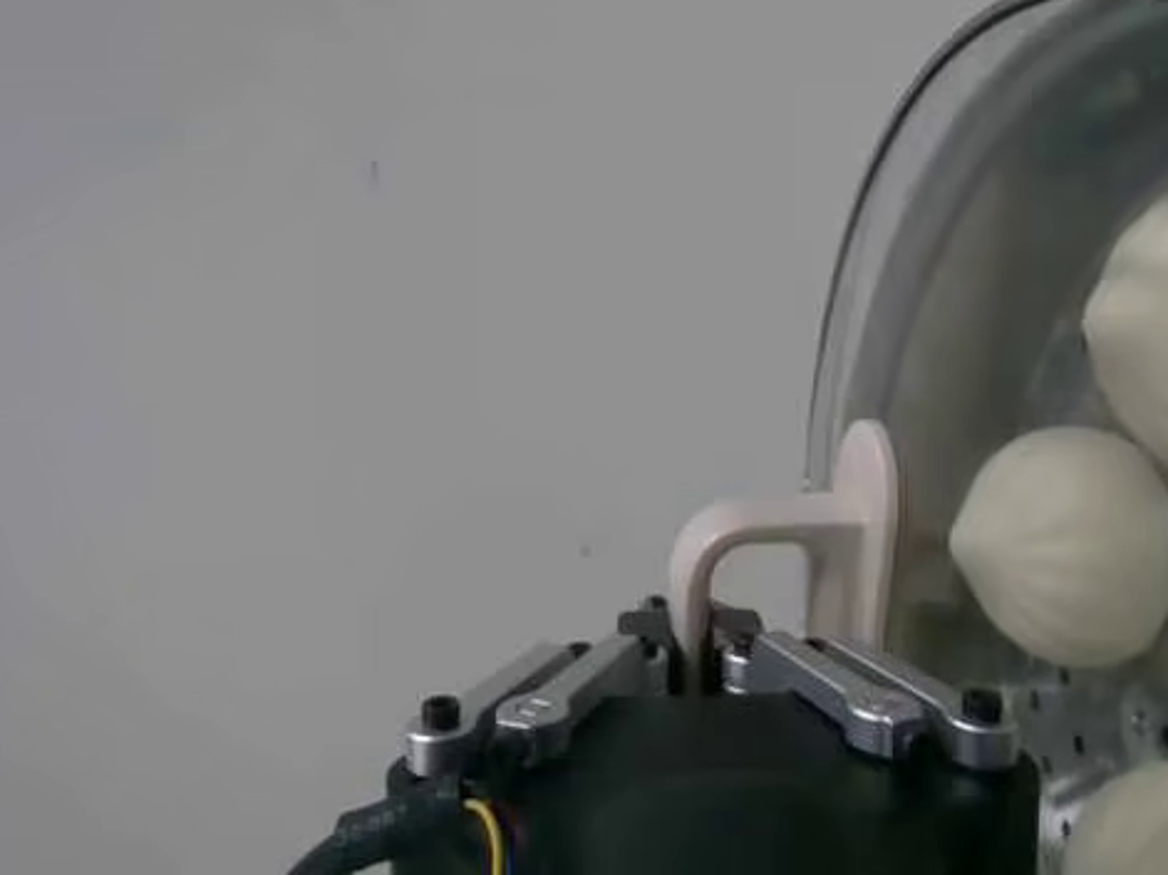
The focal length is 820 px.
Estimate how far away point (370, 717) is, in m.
0.525
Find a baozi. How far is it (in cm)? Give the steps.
Location: (1062, 536)
Endpoints: (1063, 427), (1063, 663)
Size in pixels = 663 - 427 = 236 px
True size ~ 7.4 cm
Depth = focal length * true size / size in pixels = 820 * 7.4 / 236 = 25.7 cm
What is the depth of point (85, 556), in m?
0.505
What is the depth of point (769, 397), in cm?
51.1
